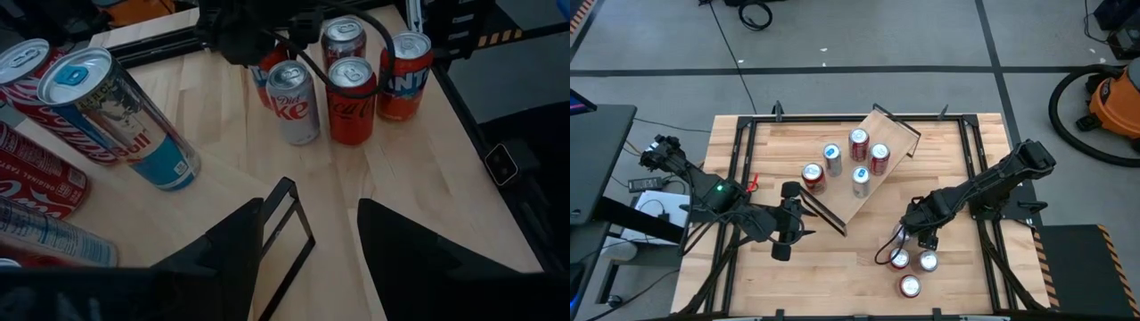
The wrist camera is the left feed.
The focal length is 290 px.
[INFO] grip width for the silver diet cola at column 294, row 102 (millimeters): 59
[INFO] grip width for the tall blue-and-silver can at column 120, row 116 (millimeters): 50
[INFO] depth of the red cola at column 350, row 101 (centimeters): 36.1
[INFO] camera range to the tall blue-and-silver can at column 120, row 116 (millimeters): 201
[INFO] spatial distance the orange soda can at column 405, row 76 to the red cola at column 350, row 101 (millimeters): 81
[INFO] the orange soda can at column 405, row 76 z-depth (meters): 0.369
